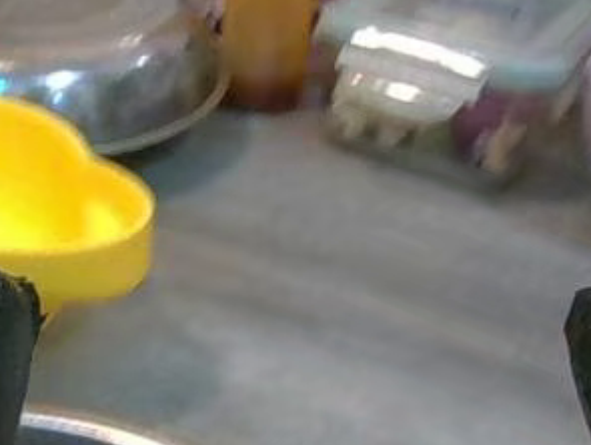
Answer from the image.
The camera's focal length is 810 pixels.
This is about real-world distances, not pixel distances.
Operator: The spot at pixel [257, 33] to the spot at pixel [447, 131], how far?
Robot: Roughly 10.2 cm in a straight line.
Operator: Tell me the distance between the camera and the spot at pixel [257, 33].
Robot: That's 38.1 cm.
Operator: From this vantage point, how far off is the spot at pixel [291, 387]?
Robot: About 22.4 cm from the camera.
